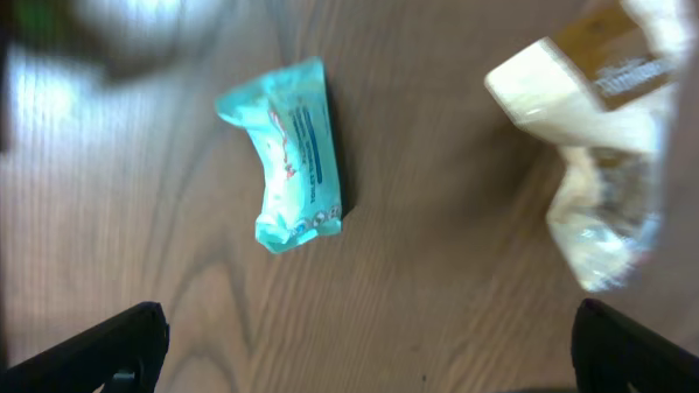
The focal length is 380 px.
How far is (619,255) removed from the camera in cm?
25.2

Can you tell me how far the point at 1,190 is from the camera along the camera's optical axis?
0.878 ft

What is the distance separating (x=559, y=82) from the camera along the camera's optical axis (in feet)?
0.788

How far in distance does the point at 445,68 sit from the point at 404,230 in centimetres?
12.7

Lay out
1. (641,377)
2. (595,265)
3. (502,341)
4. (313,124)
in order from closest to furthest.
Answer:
(641,377) → (313,124) → (595,265) → (502,341)

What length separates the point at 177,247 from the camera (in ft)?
0.964

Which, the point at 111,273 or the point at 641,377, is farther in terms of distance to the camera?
the point at 111,273

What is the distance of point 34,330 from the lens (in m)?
0.308

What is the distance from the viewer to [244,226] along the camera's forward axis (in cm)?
29.3

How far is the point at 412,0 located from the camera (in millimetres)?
250

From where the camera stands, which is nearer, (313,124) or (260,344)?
(313,124)

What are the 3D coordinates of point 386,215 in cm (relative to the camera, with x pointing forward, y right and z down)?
(30.1, 2.9, 1.5)

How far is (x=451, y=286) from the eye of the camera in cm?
32.9

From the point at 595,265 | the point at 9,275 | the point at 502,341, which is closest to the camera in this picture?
the point at 595,265

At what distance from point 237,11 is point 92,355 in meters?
0.231

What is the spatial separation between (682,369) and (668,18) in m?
0.298

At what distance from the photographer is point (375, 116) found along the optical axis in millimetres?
274

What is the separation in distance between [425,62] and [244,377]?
307mm

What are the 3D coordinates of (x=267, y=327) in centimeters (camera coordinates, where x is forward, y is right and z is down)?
(32.6, -7.0, 11.2)

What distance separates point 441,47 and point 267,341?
0.904ft

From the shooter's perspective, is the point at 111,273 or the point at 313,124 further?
the point at 111,273

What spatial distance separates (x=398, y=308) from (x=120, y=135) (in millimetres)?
256

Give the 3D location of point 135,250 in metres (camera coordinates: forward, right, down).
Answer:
(0.292, -0.166, 0.042)
